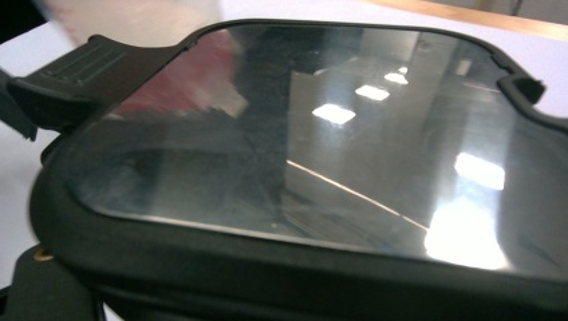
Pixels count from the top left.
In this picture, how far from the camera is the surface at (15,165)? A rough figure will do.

The camera is 0.23 metres from the surface at (15,165).

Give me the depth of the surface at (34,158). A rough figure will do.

I'd say 0.23 metres.

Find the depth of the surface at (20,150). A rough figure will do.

It's roughly 0.24 metres from the lens.

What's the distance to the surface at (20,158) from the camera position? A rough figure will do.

It's 0.23 metres away.

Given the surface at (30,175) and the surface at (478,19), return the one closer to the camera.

The surface at (30,175) sits closer.

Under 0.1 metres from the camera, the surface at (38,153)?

Nope

